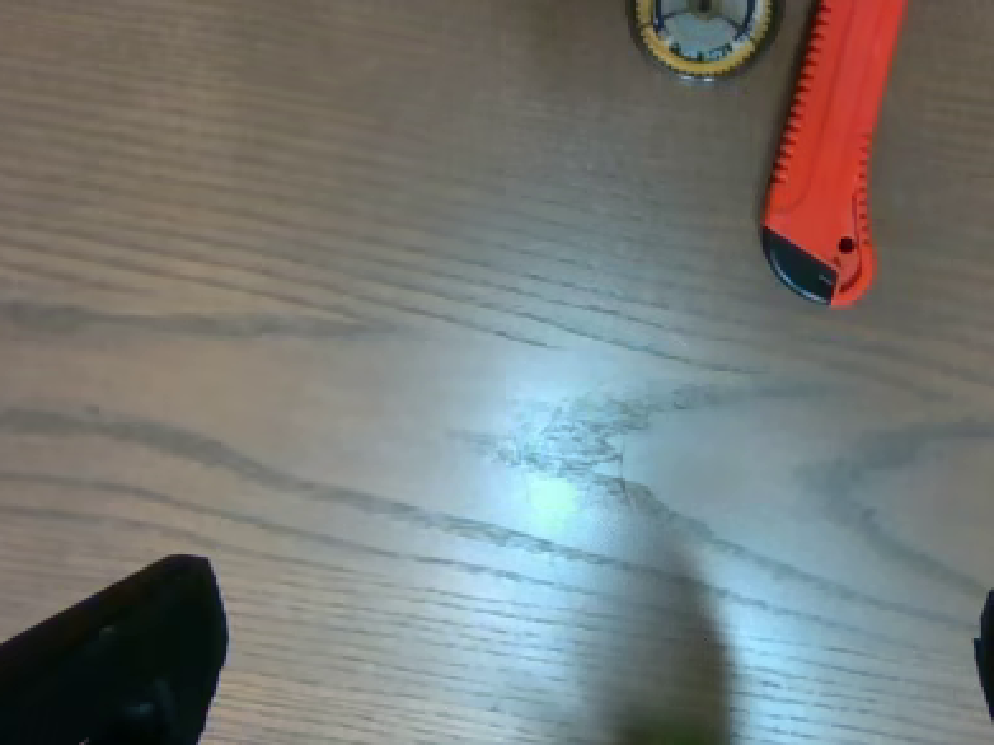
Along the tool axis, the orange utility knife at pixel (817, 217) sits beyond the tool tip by 171 millimetres.
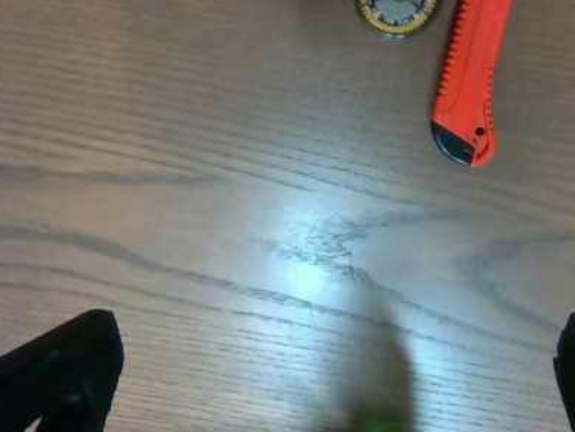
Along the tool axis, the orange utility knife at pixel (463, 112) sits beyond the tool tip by 172 millimetres.
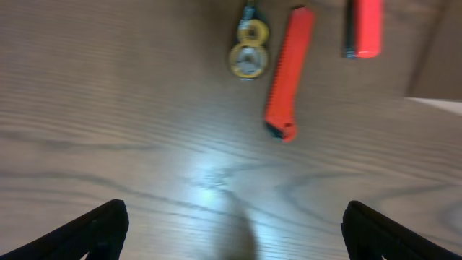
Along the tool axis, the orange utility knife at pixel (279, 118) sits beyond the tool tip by 172 millimetres.
